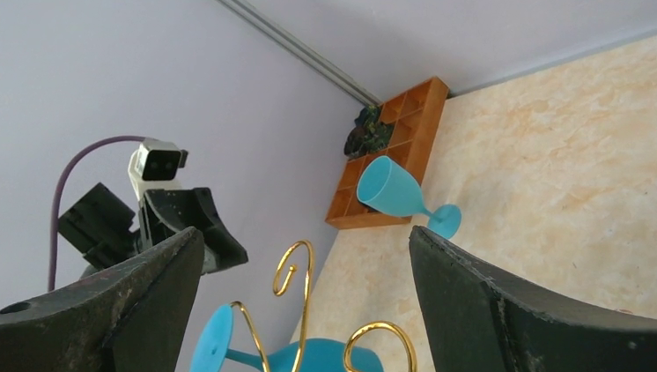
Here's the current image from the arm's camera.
How far into the scene is the surface at <640, 39>, counting from the camera in centimeters?
Answer: 54.1
Who's farther from the camera here, the surface at <285, 362> or the surface at <447, 129>?
Answer: surface at <447, 129>
Which of the surface at <178, 238> or the surface at <342, 273> is the shorter distance from the camera?
Answer: surface at <178, 238>
is the surface at <546, 51> further away than 40 cm from cam
Answer: Yes
Judging from the image, how far is the surface at <640, 39> from the surface at <618, 163> in centimeters?
Answer: 20.3
